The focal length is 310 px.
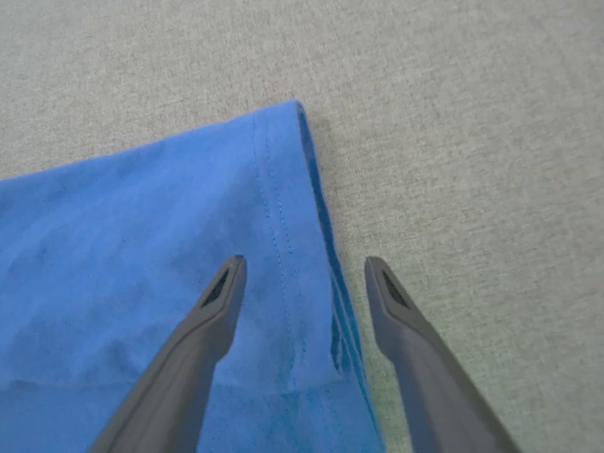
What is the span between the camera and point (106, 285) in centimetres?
14.6

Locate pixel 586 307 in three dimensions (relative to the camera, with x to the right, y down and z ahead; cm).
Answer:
(10.9, 3.1, 11.1)

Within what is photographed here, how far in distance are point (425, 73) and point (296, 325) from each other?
12.9cm

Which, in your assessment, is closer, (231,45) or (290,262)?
(290,262)

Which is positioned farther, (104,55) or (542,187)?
(104,55)

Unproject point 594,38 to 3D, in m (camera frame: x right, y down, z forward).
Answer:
(0.136, -0.088, 0.141)

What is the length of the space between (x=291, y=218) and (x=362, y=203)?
0.103ft

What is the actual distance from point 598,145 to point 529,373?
9.9cm

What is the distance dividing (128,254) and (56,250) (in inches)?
1.63

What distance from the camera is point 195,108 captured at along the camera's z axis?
6.34 inches

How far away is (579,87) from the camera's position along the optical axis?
135mm

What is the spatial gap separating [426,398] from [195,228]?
11.9cm

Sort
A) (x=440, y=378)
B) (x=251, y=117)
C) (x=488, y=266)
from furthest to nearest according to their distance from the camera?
(x=251, y=117) > (x=488, y=266) > (x=440, y=378)

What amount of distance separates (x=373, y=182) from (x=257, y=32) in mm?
106

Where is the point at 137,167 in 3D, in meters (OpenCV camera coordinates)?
(-0.084, -0.030, 0.162)

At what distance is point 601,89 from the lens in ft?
0.437

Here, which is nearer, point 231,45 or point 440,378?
point 440,378

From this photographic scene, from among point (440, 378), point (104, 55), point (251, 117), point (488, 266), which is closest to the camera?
point (440, 378)

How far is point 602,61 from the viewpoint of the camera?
0.137 metres

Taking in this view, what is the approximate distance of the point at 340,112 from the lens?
0.147m

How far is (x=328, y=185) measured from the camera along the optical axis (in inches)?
5.44

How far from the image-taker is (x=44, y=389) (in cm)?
14.0

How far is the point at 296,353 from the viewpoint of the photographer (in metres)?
0.123
